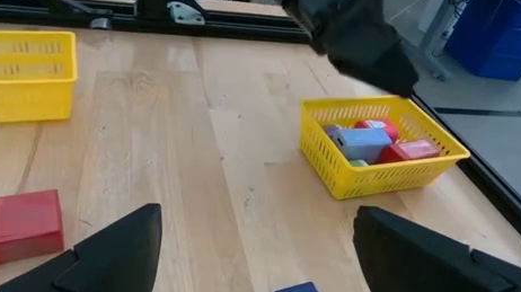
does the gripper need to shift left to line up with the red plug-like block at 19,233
Yes.

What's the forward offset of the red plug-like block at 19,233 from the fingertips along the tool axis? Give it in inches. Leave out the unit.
5.1

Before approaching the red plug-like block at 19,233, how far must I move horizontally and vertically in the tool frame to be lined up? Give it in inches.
6.1 left / 3.5 down

